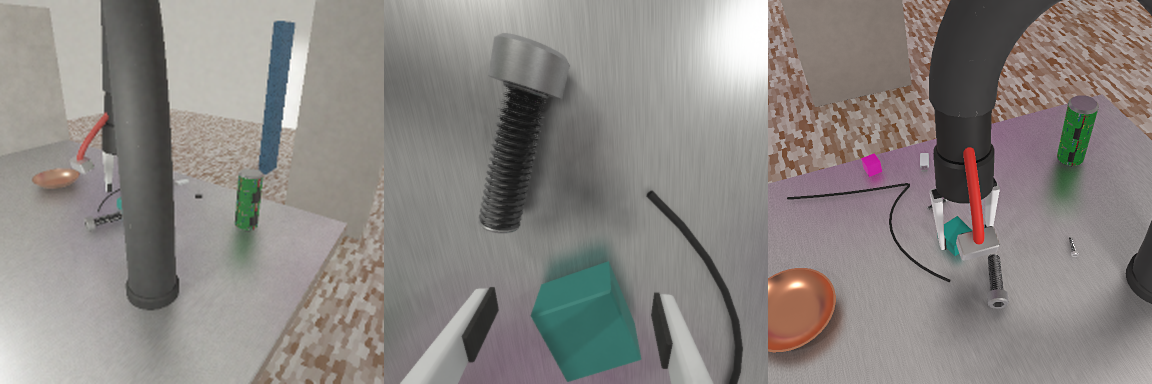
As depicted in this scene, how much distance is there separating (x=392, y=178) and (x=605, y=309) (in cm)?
13.2

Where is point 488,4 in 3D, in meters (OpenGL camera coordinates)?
(-0.039, 0.085, -0.118)

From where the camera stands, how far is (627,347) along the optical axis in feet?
0.42

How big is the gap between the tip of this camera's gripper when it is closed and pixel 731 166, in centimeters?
10.4

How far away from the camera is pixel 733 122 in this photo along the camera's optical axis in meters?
0.12

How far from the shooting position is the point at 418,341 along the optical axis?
175 mm

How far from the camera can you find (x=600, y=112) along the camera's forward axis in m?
0.13

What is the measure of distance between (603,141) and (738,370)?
0.17m

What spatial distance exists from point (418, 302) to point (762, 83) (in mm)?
230

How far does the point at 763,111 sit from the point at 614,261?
0.369ft

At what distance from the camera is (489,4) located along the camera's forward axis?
118 mm

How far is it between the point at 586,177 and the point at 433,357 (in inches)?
3.67

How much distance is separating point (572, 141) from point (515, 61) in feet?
0.15

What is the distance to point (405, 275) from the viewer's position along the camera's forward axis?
0.16 metres

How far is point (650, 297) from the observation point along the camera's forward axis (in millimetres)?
152

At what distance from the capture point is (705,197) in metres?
0.13

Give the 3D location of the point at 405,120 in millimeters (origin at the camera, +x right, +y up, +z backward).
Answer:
(-85, 36, -135)

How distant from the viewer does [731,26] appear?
0.360ft

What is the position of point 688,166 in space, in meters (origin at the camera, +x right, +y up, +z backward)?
(0.060, 0.014, -0.129)
